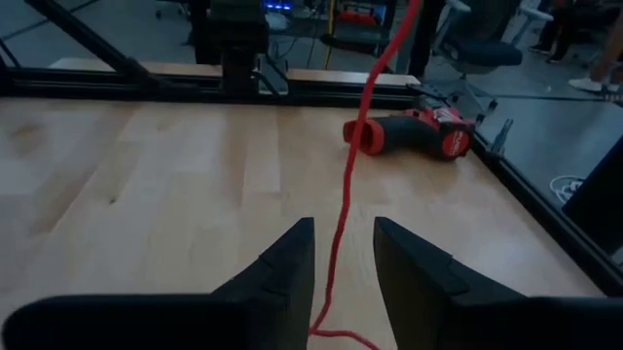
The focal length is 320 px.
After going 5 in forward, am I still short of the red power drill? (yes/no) yes
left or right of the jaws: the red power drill For the red power drill, it's right.
